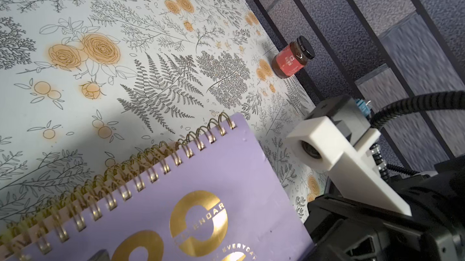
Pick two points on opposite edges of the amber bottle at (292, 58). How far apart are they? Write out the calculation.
Physical span ≈ 5.9 cm
Edges: (284, 48), (301, 68)
Span in the image = √((301 - 284)² + (68 - 48)²) = 26 px
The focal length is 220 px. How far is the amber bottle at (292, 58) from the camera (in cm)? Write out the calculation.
Distance = focal length × physical span / span in the image = 220 × 5.9 / 26 = 49.9 cm
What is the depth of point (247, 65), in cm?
46.1
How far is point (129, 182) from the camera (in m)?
0.130
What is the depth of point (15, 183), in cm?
15.6
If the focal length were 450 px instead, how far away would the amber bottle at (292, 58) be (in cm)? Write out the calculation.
Distance = focal length × physical span / span in the image = 450 × 5.9 / 26 = 102.1 cm
